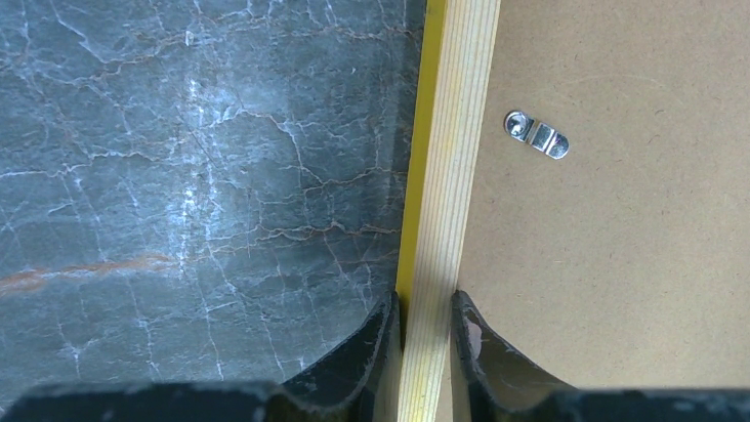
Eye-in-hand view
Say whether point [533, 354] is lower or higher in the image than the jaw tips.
lower
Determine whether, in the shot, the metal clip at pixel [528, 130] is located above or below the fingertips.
above
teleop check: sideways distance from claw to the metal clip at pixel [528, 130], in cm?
3.3 to the right
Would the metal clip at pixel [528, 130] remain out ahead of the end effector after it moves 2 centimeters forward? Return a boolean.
true
